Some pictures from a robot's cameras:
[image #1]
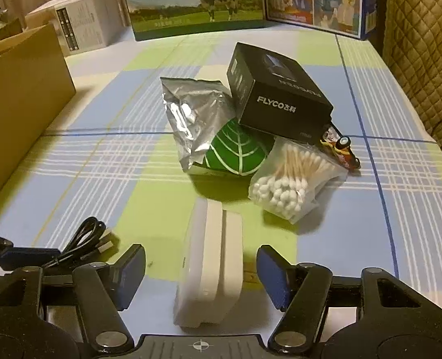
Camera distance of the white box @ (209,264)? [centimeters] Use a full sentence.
From the viewpoint of this photo, the white box @ (209,264) is 12.4 cm away.
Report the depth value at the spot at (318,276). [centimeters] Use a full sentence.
From the viewpoint of this photo, the spot at (318,276) is 8.7 cm away.
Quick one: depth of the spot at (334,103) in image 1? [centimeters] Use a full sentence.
Measured from the camera, the spot at (334,103) in image 1 is 34.6 cm away.
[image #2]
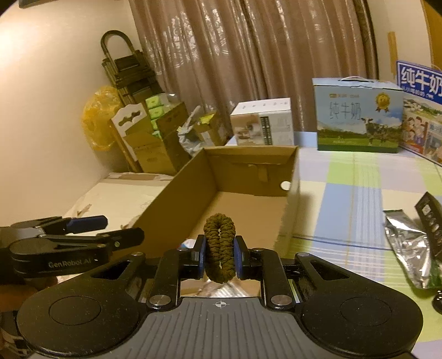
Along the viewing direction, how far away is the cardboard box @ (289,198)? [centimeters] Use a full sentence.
From the viewpoint of this photo, the cardboard box @ (289,198) is 28.0 cm away.
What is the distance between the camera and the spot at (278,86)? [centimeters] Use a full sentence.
The spot at (278,86) lies at roughly 134.8 cm from the camera.
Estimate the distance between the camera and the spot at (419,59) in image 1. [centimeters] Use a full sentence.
From the lens, the spot at (419,59) in image 1 is about 54.4 cm away.
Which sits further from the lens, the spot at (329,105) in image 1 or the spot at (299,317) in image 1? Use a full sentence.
Comparing the spot at (329,105) in image 1 and the spot at (299,317) in image 1, the more distant object is the spot at (329,105) in image 1.
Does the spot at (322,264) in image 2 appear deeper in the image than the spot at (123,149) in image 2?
No
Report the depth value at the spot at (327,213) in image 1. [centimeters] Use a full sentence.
The scene depth at the spot at (327,213) in image 1 is 23.4 cm.
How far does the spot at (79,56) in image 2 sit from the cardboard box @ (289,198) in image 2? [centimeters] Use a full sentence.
The actual distance between the cardboard box @ (289,198) in image 2 and the spot at (79,56) in image 2 is close to 181.7 cm.
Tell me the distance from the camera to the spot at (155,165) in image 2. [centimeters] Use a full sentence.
Looking through the camera, the spot at (155,165) in image 2 is about 127.3 cm away.
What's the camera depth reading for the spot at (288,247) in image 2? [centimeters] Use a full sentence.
The camera's distance to the spot at (288,247) in image 2 comes out to 33.7 cm.
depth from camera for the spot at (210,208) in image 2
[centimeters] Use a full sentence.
The spot at (210,208) in image 2 has a depth from the camera of 48.5 cm.
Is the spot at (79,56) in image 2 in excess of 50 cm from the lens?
Yes
